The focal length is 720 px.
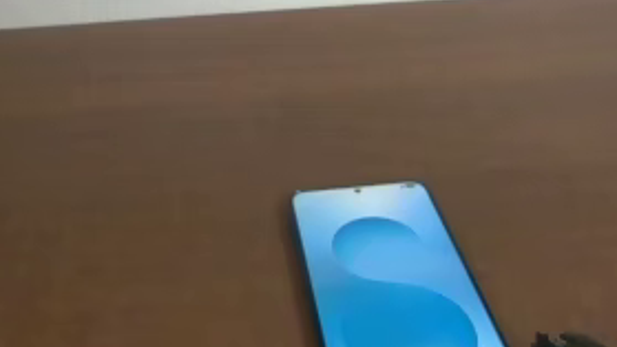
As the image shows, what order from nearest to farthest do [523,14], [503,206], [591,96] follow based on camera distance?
1. [503,206]
2. [591,96]
3. [523,14]

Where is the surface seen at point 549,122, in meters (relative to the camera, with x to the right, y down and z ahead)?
(0.148, -0.033, 0.470)

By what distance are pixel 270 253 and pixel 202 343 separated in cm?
6.5

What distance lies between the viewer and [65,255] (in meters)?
0.360

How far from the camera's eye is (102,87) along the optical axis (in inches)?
19.86

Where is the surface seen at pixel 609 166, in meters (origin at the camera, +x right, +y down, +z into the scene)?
(0.168, -0.005, 0.432)

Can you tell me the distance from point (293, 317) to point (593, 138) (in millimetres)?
233

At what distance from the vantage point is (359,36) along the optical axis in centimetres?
57.4

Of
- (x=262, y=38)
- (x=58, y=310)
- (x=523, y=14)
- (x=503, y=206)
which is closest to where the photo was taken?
(x=58, y=310)

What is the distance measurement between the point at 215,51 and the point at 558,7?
29.0 centimetres

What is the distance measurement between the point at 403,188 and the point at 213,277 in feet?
0.383

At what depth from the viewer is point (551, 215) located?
0.396 meters

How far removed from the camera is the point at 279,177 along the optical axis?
0.419 m

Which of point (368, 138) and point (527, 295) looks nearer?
point (527, 295)

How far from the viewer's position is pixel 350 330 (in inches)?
12.68

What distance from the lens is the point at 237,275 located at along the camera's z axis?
35.3 centimetres

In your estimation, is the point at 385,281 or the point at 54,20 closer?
the point at 385,281

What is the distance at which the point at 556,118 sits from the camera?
1.558ft

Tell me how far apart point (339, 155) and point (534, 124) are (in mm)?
127

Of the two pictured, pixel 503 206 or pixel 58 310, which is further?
pixel 503 206

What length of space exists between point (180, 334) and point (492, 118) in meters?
0.254

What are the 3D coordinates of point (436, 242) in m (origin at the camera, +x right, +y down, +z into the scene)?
(0.061, 0.033, 0.368)

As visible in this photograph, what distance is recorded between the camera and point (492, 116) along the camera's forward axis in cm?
47.7
